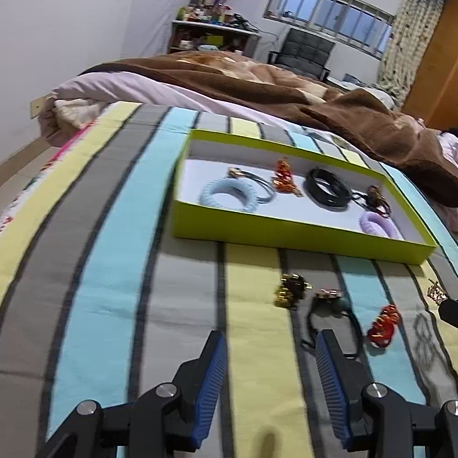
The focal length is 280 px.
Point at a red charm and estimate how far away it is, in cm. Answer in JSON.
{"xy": [382, 331], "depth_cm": 19.7}
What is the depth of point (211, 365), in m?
0.093
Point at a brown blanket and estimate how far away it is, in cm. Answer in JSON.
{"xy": [390, 137], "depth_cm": 65.7}
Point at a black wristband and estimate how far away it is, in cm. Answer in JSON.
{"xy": [337, 197], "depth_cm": 29.8}
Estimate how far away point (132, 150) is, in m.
0.272
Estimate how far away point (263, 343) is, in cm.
17.3
